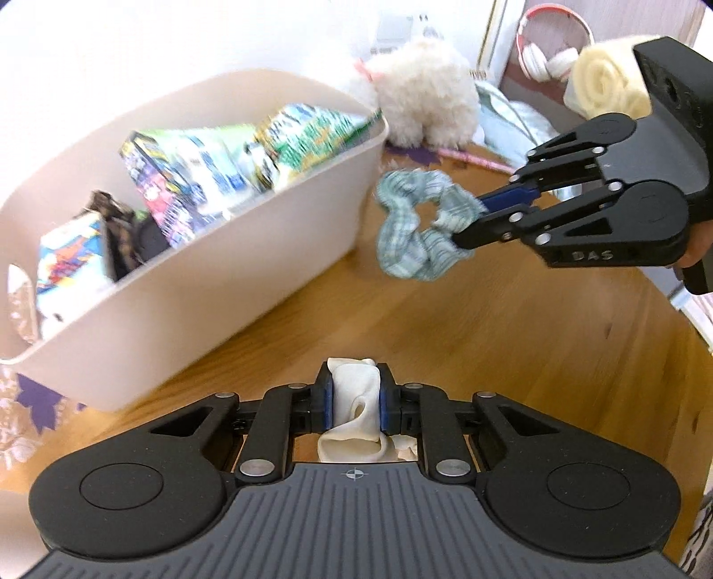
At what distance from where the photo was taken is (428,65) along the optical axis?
0.321m

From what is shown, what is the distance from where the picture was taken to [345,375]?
127mm

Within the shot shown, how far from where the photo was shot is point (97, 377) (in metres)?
0.142

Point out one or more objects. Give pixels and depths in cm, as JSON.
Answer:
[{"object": "cream scrunchie", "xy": [354, 392], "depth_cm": 12.4}]

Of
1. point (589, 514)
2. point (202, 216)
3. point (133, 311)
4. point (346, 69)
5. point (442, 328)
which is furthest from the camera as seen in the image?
point (346, 69)

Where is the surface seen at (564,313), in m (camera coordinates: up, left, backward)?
(-0.016, -0.205, -0.284)

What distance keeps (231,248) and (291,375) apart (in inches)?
4.24

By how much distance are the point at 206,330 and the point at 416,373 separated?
150 millimetres

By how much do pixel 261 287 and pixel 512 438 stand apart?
0.178 metres

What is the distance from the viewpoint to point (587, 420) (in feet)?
0.735

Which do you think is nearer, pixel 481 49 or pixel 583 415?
pixel 583 415

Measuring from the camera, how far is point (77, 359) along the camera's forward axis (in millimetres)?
121

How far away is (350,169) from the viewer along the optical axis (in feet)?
0.629

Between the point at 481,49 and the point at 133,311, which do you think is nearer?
the point at 133,311

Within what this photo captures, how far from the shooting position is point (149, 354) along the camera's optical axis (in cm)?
16.5

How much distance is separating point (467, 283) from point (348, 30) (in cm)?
38.4

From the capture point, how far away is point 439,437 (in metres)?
0.073

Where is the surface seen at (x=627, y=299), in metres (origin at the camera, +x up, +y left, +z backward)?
(-0.003, -0.326, -0.305)
